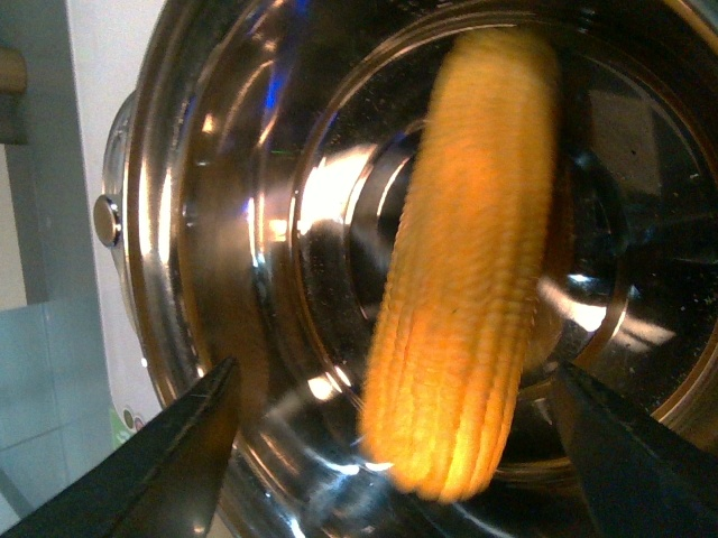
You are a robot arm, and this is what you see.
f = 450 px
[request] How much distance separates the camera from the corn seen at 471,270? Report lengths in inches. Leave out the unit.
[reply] 5.4
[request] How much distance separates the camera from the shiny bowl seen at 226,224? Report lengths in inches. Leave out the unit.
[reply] 8.6
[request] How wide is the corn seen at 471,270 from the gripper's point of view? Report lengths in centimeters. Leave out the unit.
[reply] 4.7
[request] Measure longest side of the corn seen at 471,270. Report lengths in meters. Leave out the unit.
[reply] 0.158
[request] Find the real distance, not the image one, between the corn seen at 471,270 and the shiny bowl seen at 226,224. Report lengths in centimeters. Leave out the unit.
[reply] 13.2
